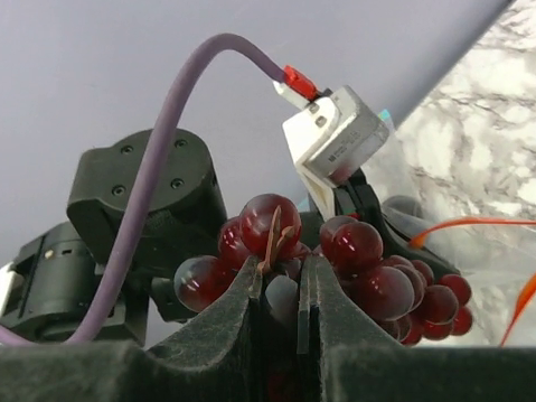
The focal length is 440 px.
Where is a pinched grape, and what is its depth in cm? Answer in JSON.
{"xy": [203, 278], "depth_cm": 14.9}
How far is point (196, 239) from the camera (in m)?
0.218
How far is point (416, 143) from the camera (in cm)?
67.4
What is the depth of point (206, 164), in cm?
21.0
